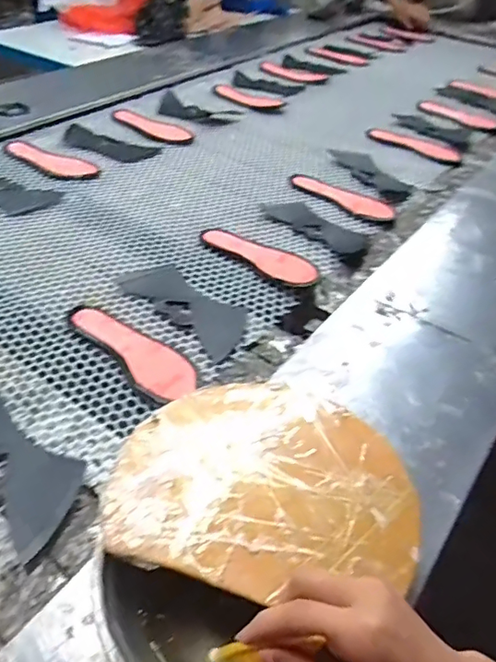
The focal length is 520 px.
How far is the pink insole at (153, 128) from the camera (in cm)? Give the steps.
Edges: (112, 116), (193, 141)
Actual size: about 19.1 cm
Size in pixels = sqrt((193 - 112)^2 + (141 - 116)^2) = 85 px
Distance = focal length * actual size / size in pixels = 520 * 19.1 / 85 = 116.8 cm
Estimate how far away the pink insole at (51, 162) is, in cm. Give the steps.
Edges: (4, 148), (97, 176)
Actual size: about 19.2 cm
Size in pixels = sqrt((97 - 4)^2 + (176 - 148)^2) = 97 px
Distance = focal length * actual size / size in pixels = 520 * 19.2 / 97 = 102.9 cm
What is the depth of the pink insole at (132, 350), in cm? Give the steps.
Edges: (69, 320), (196, 388)
Actual size: about 18.3 cm
Size in pixels = sqrt((196 - 69)^2 + (388 - 320)^2) = 144 px
Distance = focal length * actual size / size in pixels = 520 * 18.3 / 144 = 66.1 cm
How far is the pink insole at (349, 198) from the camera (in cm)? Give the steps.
Edges: (290, 182), (395, 217)
Actual size: about 20.8 cm
Size in pixels = sqrt((395 - 290)^2 + (217 - 182)^2) = 111 px
Distance = focal length * actual size / size in pixels = 520 * 20.8 / 111 = 97.4 cm
